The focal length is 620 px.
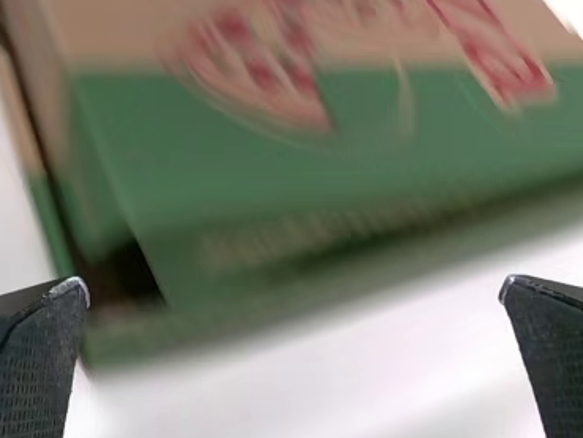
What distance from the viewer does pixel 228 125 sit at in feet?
0.491

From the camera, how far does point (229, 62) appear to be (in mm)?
163

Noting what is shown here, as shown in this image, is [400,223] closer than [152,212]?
No

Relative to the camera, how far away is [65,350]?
9.0 centimetres

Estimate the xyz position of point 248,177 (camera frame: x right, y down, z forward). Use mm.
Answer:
(-10, -9, 143)

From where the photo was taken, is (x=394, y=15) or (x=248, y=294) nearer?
(x=248, y=294)

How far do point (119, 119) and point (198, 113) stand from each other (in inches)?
0.78

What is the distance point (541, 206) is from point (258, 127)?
11.4cm

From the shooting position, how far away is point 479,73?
21.2 centimetres

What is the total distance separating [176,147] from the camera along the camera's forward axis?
13.9 cm

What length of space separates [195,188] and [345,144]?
0.047 meters

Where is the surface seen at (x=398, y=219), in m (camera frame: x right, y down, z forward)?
(0.029, 0.000, 0.173)

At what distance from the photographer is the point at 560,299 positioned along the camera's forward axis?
90 millimetres

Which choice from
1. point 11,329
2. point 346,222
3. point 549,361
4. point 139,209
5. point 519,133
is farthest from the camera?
point 519,133

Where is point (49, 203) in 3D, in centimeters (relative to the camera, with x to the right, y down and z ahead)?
(-6.3, -0.4, 15.7)

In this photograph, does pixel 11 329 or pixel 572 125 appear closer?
pixel 11 329

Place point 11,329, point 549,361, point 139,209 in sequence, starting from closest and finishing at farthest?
1. point 11,329
2. point 549,361
3. point 139,209

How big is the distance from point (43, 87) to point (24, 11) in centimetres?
2.2

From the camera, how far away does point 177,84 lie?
0.150 meters

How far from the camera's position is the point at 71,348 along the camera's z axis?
9.2cm

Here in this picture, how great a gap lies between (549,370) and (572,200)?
15.3 centimetres

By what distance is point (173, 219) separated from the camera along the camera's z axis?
128 mm
